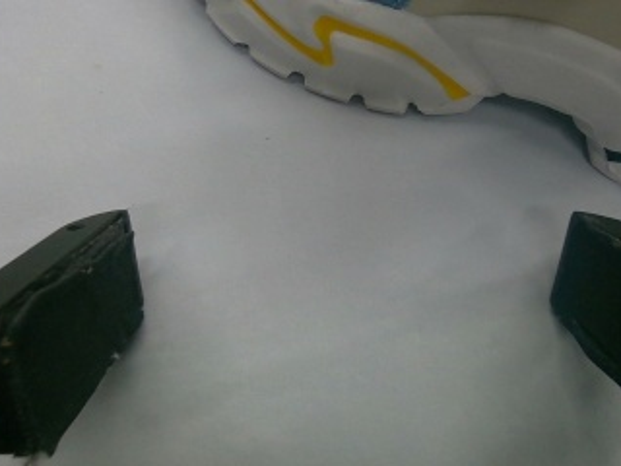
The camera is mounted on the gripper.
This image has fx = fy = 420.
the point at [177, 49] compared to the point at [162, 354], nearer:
The point at [162, 354]
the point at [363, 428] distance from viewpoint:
8.5 centimetres
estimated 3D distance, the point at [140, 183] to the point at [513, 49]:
9.3 centimetres
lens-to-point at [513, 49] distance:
8.9 centimetres
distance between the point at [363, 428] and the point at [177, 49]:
11.5 centimetres
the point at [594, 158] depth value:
10.8 centimetres
